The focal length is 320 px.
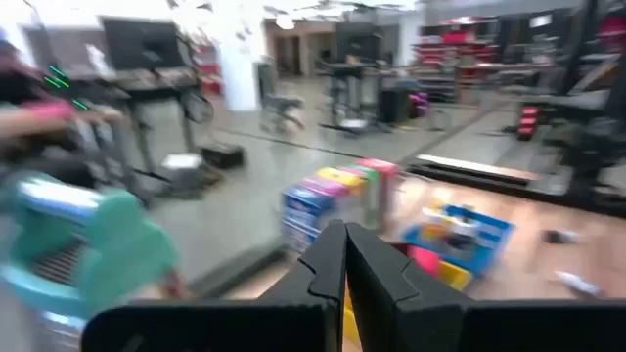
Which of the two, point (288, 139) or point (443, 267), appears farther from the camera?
point (288, 139)

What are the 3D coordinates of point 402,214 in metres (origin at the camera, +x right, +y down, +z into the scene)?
(0.173, 0.071, 0.632)

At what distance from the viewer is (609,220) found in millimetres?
517

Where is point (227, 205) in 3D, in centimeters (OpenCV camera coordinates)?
(-68.4, 20.7, 245.3)

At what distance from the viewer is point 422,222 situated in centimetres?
49.2

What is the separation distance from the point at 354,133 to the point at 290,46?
1.792 m

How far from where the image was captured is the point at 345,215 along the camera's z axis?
0.503 metres

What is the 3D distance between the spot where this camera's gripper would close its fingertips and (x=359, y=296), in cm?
2.9

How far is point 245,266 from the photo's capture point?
532 mm

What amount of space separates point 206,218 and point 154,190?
34.00 inches

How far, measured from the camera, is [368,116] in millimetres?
4257

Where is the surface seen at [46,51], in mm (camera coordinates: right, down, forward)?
(-1817, -863, 2115)

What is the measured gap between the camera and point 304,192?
474 mm

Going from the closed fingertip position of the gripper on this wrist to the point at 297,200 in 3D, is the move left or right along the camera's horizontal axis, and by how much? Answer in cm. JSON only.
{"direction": "left", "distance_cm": 3.6}

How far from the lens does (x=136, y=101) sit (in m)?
2.258

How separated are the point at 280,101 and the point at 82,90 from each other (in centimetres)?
253.4

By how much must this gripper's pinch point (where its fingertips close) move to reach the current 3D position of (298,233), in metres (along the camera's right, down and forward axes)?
(-0.035, 0.061, 0.360)

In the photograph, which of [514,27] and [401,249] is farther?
[514,27]

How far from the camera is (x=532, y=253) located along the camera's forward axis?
0.470 m

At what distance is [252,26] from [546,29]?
11.376 feet

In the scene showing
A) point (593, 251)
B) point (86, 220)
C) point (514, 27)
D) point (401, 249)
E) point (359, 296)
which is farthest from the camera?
point (514, 27)

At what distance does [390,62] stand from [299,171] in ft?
7.248

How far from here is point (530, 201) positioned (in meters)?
0.606

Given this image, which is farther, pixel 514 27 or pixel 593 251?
pixel 514 27

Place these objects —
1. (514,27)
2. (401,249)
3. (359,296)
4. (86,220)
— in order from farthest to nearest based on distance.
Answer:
(514,27) → (401,249) → (86,220) → (359,296)

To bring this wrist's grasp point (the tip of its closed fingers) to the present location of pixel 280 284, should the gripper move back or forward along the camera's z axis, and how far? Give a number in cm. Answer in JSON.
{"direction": "back", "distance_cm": 4.5}

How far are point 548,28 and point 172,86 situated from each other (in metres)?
4.019
